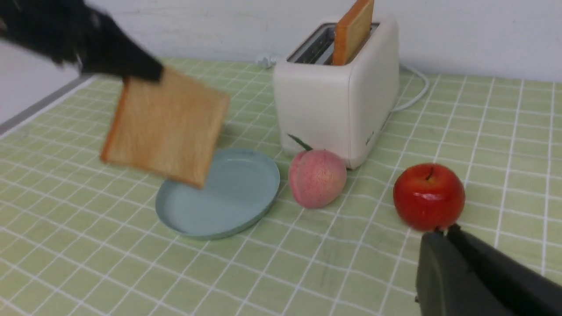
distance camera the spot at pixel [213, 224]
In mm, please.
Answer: 551
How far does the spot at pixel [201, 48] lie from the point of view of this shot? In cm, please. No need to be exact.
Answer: 106
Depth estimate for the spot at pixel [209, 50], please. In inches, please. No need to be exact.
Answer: 41
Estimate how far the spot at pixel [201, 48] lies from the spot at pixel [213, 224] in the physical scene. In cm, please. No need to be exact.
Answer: 66
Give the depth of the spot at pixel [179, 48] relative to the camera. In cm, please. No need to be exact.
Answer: 110
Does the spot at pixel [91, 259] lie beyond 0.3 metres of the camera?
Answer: yep
